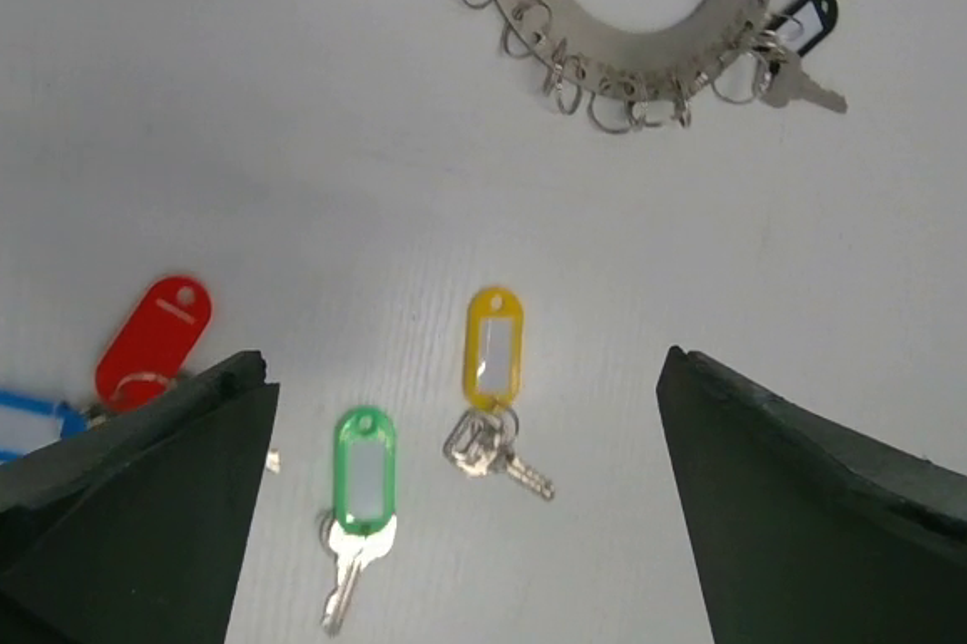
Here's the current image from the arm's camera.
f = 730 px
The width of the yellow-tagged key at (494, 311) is 0.9 inches.
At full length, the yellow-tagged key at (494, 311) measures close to 1.9 inches.
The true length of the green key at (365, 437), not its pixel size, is 1.9 inches.
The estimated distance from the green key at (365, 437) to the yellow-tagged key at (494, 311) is 2.7 inches.
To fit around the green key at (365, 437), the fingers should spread 0.9 inches.
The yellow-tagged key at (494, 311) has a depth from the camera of 11.2 inches.
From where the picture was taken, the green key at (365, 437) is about 10.7 inches away.
